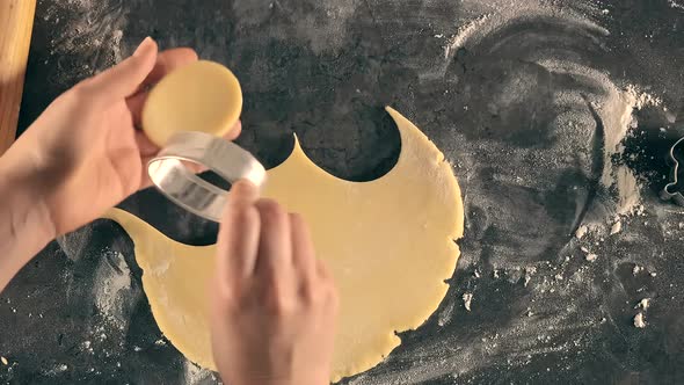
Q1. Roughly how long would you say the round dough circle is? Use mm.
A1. 71 millimeters

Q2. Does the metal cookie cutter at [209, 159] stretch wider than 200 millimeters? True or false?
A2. False

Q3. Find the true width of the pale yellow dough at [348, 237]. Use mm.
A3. 236 millimeters

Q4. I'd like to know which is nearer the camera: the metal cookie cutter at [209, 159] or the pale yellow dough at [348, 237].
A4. The metal cookie cutter

